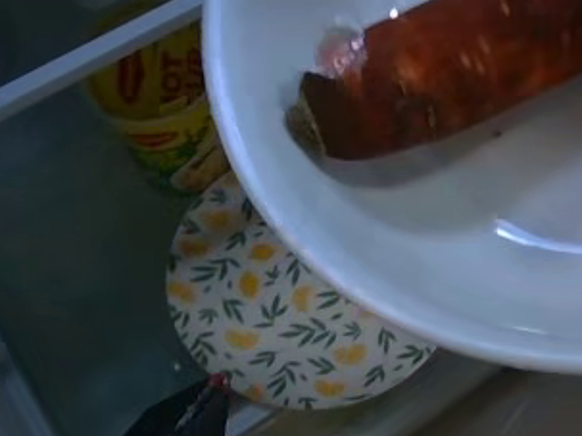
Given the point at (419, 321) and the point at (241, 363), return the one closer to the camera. point at (419, 321)
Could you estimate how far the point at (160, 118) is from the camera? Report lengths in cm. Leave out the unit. 33.3
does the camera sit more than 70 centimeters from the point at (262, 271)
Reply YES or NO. NO
